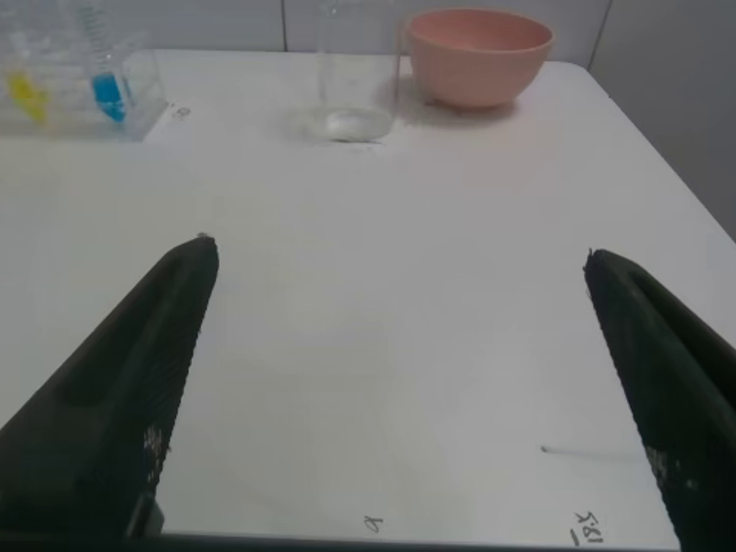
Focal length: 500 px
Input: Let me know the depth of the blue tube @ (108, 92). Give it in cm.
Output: 43.9 centimeters
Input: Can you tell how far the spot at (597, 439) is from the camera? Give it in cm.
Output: 24.4 centimeters
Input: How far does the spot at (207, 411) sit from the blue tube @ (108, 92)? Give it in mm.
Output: 336 millimeters
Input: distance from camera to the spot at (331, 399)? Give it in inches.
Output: 10.1 inches
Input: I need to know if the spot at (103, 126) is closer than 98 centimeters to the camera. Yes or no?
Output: Yes
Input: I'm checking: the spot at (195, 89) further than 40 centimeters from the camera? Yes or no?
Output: Yes
